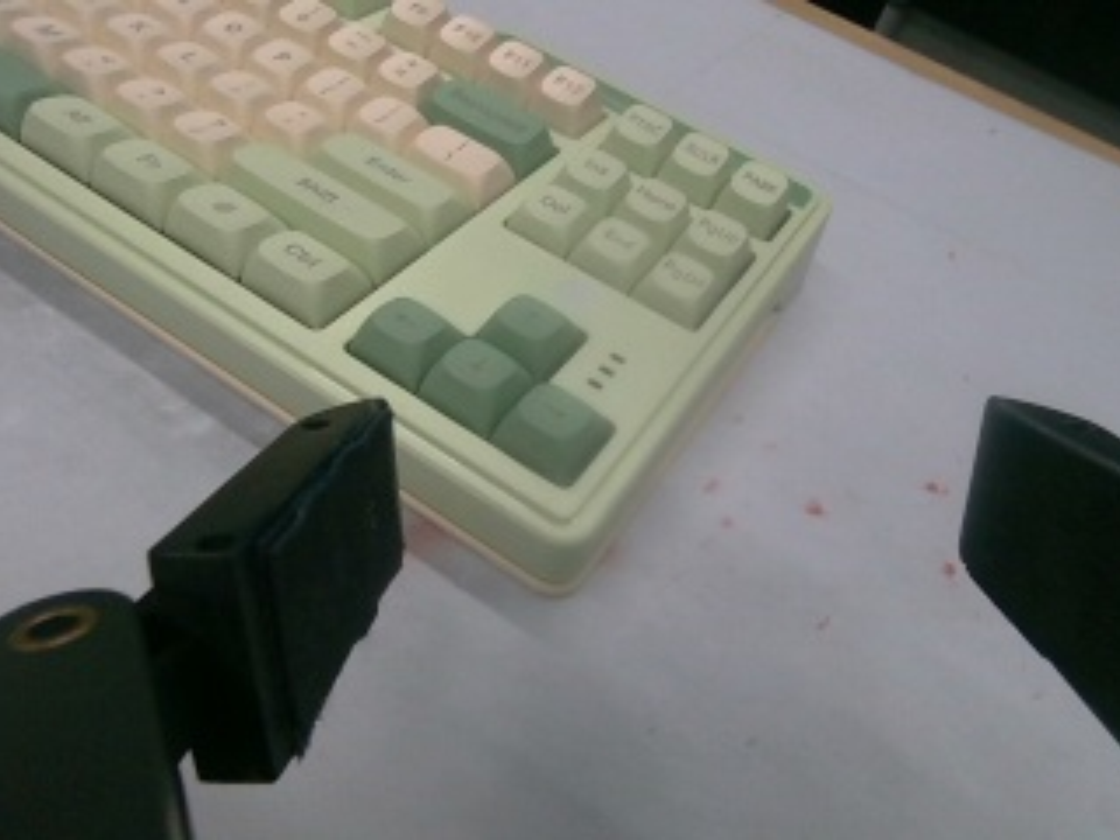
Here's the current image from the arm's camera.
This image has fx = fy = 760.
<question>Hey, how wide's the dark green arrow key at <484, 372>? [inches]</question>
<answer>roughly 0.7 inches</answer>
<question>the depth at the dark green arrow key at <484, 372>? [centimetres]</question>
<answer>The dark green arrow key at <484, 372> sits about 15.6 centimetres away.</answer>
